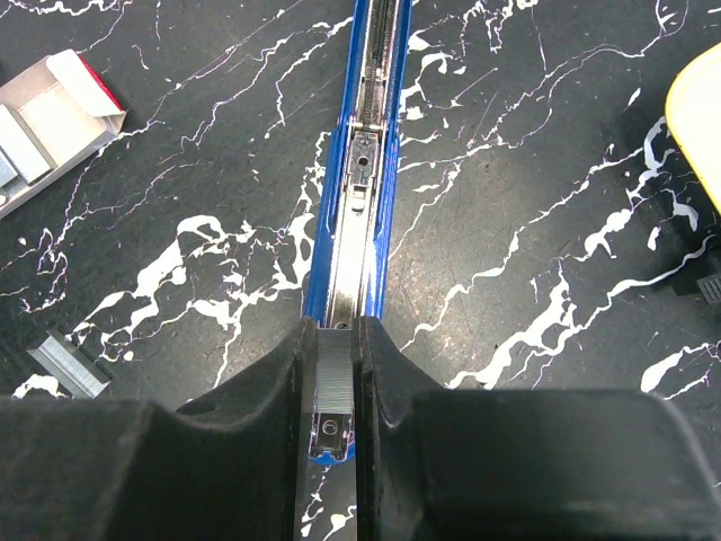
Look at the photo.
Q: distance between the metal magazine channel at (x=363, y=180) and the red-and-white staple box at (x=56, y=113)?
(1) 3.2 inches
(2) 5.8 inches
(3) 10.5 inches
2
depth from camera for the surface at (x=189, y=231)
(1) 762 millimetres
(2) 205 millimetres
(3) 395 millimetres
2
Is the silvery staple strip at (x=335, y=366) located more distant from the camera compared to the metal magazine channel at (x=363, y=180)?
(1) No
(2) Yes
1
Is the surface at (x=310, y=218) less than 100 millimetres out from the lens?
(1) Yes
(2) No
2
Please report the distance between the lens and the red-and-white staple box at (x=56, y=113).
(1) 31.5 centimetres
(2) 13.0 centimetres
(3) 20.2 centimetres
3
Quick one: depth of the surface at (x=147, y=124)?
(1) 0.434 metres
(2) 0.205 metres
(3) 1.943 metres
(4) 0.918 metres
2
